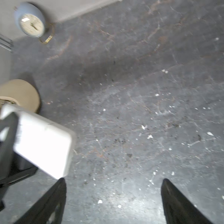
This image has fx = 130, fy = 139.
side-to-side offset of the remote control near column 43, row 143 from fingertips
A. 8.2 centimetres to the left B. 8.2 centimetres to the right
A. 8.2 centimetres to the left
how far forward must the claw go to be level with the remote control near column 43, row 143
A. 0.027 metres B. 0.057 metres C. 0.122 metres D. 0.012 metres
B. 0.057 metres
